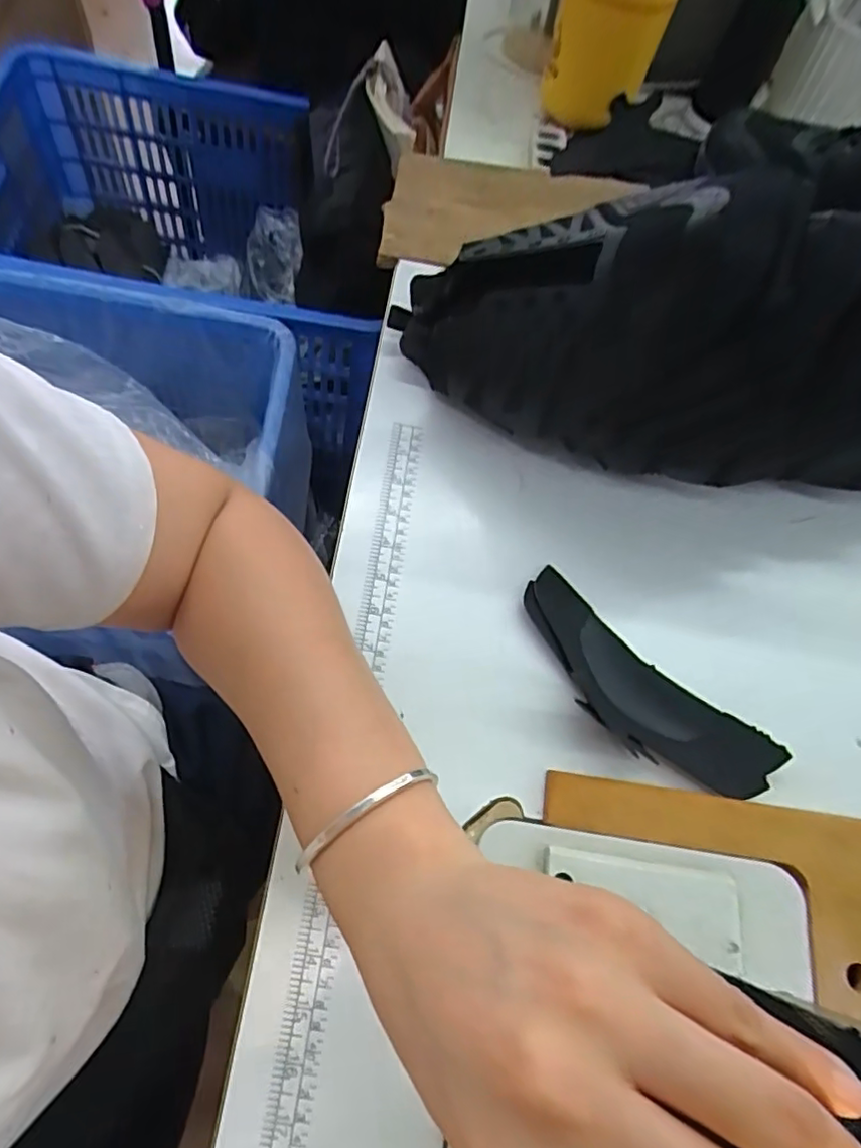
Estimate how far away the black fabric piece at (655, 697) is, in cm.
38.1
